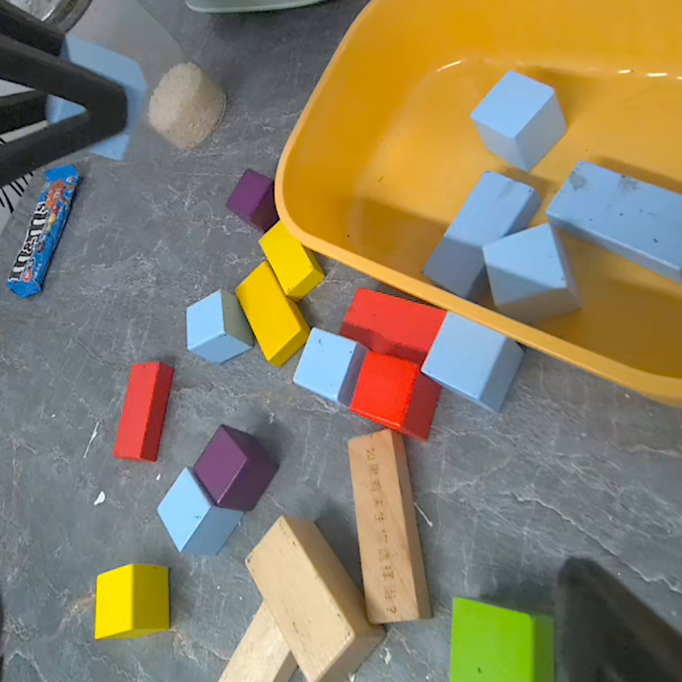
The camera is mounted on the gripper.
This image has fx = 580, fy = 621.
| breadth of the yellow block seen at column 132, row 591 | 4.1 centimeters. |
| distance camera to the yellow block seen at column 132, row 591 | 31.4 centimeters. |
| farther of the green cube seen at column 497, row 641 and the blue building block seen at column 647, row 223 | The blue building block. |
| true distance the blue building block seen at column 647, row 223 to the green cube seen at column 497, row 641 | 16.4 centimeters. |
